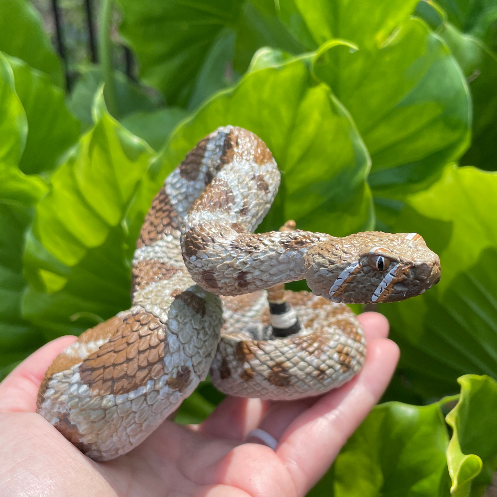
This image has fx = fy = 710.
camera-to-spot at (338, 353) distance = 43.3 cm
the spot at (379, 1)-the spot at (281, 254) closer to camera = The spot at (281, 254)
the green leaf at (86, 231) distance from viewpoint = 52.2 cm
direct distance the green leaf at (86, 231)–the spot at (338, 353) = 20.9 cm
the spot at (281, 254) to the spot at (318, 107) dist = 14.7 cm
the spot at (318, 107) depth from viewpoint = 47.5 cm
